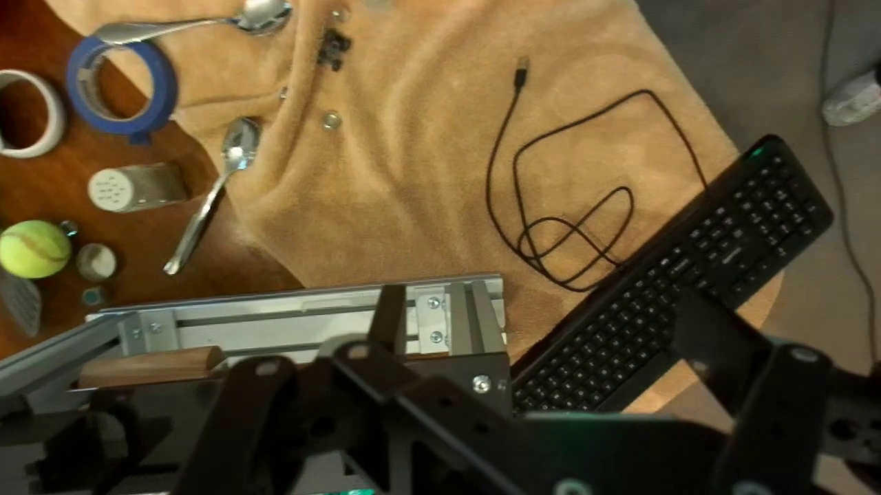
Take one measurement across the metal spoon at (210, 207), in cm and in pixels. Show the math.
True size ~ 19.0 cm
Edge pixels: (186, 261), (251, 120)
Size in the image = sqrt((251 - 186)**2 + (261 - 120)**2) = 155 px
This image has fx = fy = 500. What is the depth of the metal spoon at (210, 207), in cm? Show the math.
Depth = focal length * true size / size in the image = 500 * 19.0 / 155 = 61.3 cm
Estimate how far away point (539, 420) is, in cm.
9.6
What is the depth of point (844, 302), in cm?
145.7
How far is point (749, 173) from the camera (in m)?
0.58
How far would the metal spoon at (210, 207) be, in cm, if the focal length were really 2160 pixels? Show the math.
Depth = focal length * true size / size in the image = 2160 * 19.0 / 155 = 264.8 cm
